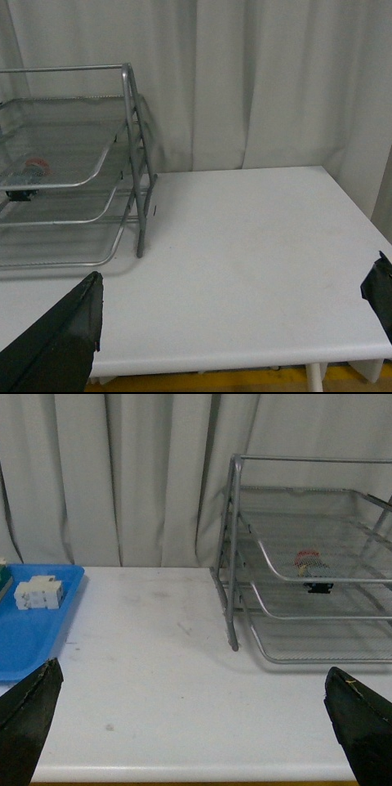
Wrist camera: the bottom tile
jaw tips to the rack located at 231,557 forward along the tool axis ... 15.5 inches.
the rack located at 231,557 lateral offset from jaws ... Right: 4.2 inches.
